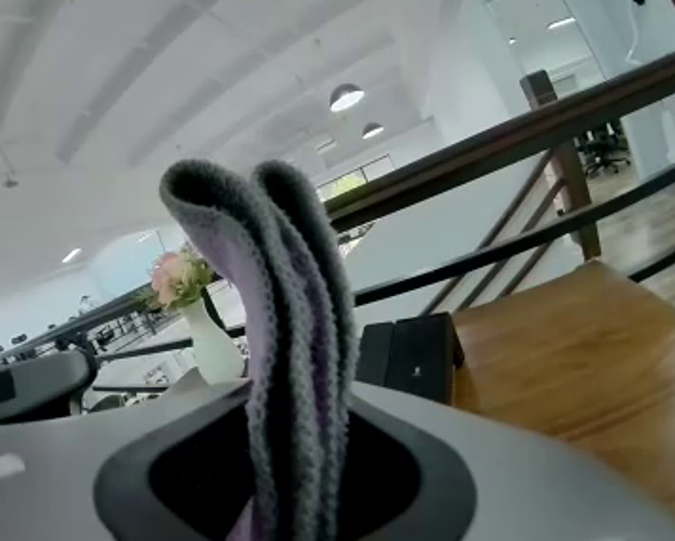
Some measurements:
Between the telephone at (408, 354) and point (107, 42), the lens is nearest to the telephone at (408, 354).
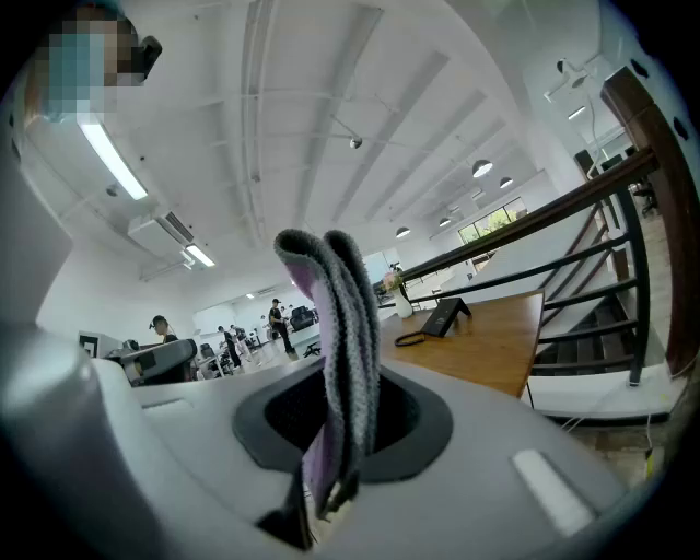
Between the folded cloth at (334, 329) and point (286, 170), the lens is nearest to the folded cloth at (334, 329).
